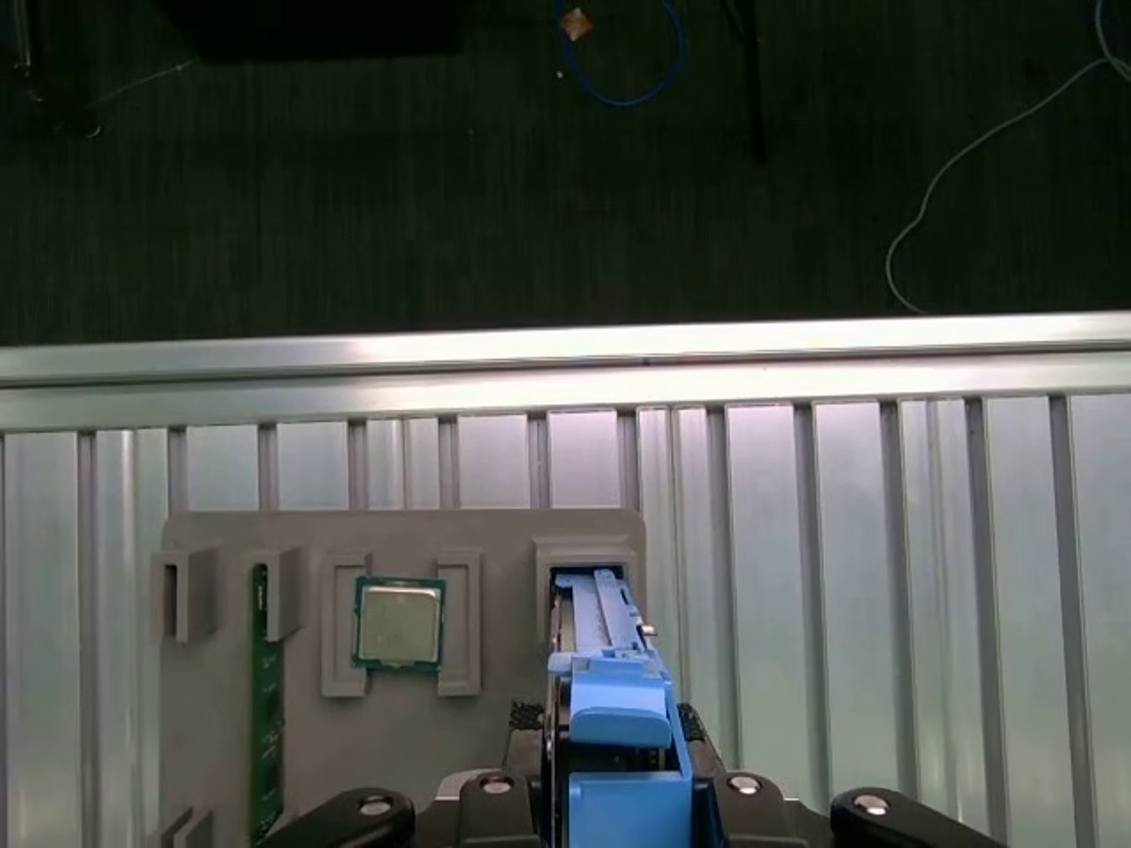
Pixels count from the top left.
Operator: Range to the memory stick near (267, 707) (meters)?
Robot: That's 0.280 meters.
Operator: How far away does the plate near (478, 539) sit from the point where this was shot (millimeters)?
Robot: 298 millimeters, roughly.
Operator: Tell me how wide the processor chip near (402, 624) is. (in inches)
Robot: Roughly 1.4 inches.
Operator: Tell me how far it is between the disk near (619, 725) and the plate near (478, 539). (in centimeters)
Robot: Somewhere around 17.9 centimeters.
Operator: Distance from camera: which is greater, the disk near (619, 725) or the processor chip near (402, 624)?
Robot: The processor chip is further away.
